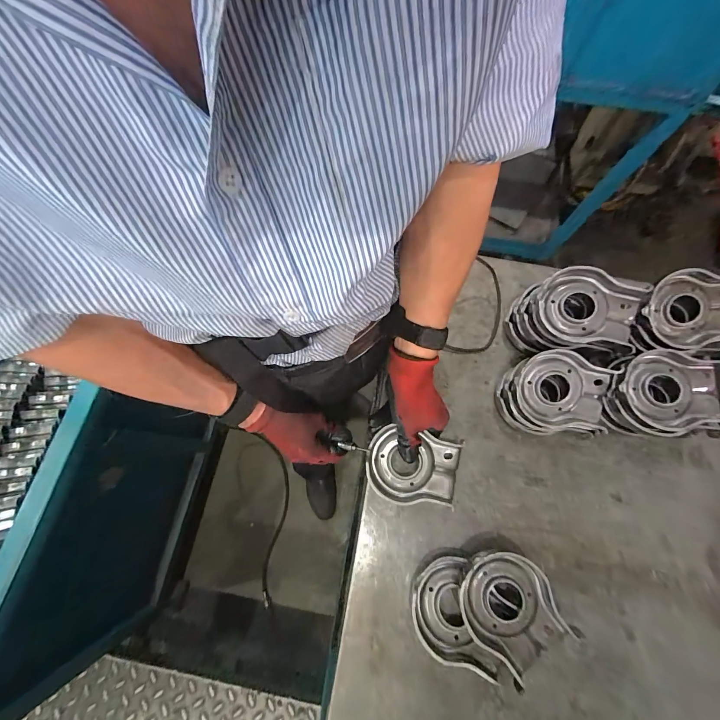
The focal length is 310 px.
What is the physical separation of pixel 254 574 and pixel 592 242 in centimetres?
219.7

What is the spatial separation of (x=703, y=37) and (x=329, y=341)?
1071 mm

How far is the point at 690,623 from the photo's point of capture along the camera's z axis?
375 mm

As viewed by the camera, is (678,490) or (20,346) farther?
(678,490)

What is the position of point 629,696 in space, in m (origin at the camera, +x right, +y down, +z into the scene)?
(0.306, 0.382, 0.350)

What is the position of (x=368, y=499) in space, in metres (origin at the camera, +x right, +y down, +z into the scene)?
(0.011, 0.190, 0.419)

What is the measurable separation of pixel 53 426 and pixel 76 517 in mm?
412

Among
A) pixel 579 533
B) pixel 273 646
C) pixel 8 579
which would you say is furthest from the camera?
pixel 273 646

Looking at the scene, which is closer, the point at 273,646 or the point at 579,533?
the point at 579,533

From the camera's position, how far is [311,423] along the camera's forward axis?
0.402m

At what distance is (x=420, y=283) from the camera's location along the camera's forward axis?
304 mm

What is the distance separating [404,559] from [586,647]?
0.229 metres

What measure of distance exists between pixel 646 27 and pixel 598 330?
903 mm

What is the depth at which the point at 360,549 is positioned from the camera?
0.399 metres

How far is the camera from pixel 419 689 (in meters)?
0.353

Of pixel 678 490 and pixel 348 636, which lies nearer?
pixel 348 636

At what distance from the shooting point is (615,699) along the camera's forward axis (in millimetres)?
350

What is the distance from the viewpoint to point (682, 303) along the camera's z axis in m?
0.433

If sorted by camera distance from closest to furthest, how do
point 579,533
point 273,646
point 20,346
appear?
point 20,346, point 579,533, point 273,646

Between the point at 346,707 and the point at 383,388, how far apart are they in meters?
0.371

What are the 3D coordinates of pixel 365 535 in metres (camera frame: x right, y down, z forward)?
(0.008, 0.231, 0.406)

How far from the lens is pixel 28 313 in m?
0.215

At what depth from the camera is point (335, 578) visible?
40.72 inches
